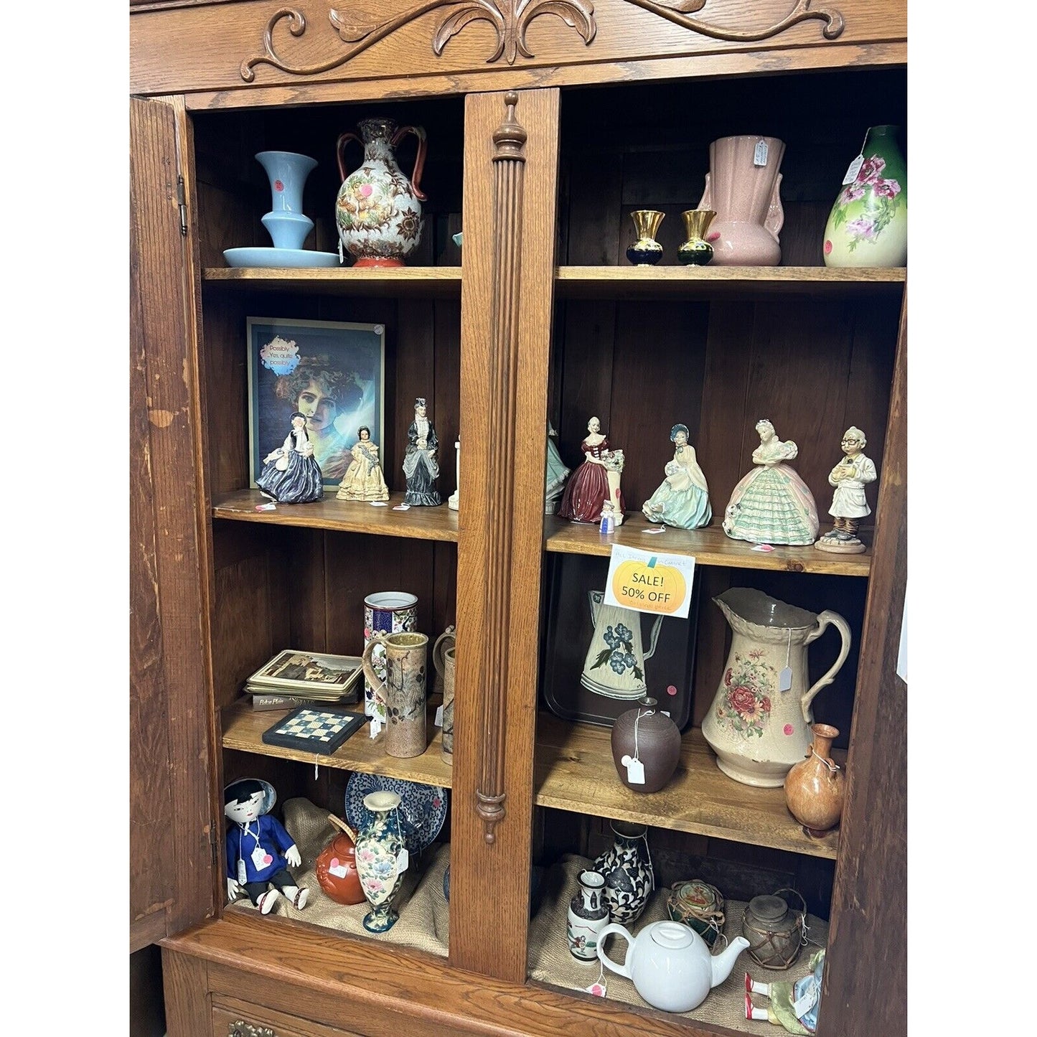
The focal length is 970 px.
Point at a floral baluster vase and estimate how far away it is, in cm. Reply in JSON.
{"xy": [379, 196], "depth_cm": 165.1}
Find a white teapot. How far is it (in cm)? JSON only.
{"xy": [671, 964], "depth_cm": 160.9}
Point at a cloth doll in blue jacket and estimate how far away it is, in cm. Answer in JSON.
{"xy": [259, 847], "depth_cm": 184.4}
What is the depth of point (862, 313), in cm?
168.8
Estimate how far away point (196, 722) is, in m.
1.718
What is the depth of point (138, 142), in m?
1.547
